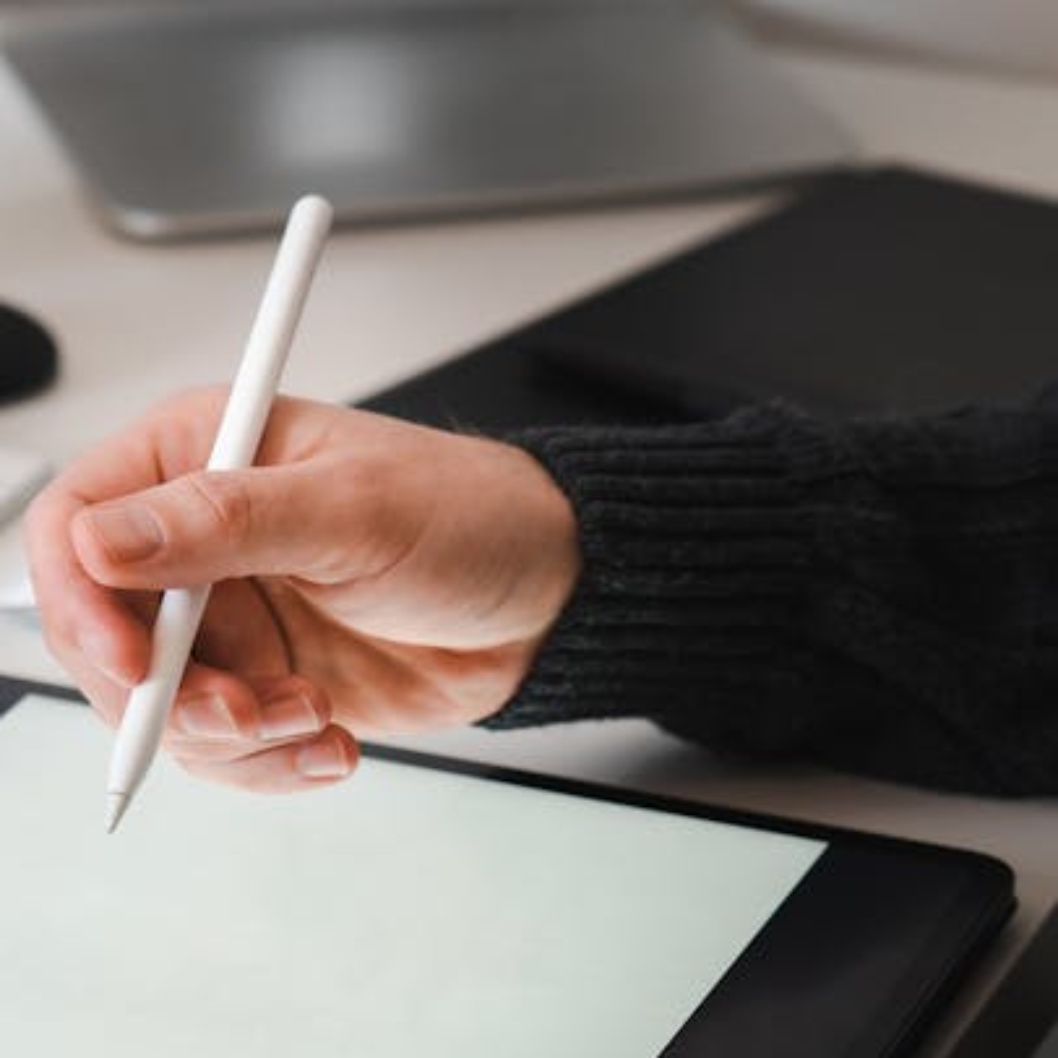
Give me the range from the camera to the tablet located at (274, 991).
0.755 m

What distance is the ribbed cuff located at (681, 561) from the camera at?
0.838 m

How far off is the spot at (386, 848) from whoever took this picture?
0.800 m

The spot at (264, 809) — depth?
0.816 m

